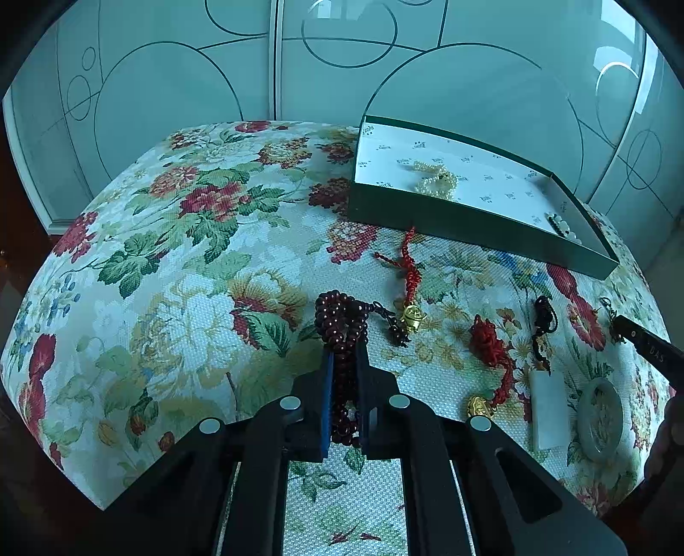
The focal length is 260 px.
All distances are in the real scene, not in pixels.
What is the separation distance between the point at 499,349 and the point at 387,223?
0.13m

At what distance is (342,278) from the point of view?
0.17 metres

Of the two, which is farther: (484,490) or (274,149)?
(274,149)

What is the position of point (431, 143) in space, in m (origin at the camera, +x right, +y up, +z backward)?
(0.126, 0.208, -0.325)

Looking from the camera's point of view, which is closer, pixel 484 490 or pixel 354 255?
pixel 484 490

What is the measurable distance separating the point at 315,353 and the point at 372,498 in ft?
0.27

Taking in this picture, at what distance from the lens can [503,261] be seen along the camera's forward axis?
0.20m

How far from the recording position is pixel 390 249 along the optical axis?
193 mm

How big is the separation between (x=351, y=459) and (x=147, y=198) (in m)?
0.31

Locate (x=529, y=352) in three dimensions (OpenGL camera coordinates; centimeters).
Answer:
(12.9, -4.6, -14.7)

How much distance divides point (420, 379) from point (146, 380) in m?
0.16

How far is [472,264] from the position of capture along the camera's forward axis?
193 millimetres

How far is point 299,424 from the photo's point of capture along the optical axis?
67 mm

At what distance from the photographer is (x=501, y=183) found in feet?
0.99

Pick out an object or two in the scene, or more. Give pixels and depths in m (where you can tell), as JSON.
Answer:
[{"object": "white pendant", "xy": [547, 398], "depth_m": 0.121}, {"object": "round jade disc", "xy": [601, 417]}]

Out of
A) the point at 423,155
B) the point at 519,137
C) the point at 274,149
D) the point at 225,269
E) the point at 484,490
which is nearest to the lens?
the point at 484,490

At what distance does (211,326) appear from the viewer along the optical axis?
0.460ft

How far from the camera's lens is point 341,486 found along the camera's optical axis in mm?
96
